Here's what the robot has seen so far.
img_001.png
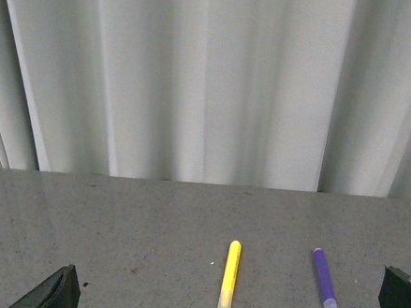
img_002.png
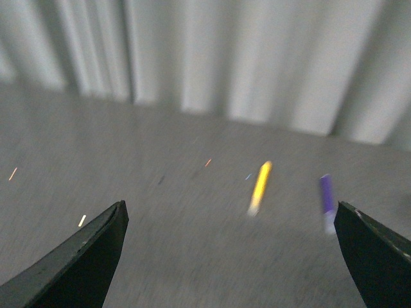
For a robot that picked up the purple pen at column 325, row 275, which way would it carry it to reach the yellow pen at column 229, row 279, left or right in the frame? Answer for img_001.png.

Left

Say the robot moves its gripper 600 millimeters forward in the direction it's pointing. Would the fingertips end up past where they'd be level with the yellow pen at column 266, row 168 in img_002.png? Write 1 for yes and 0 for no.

1

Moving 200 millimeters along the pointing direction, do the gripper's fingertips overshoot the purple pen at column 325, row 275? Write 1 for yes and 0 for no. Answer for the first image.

0

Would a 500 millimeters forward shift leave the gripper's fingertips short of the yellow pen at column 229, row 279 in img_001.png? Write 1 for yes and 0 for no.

0

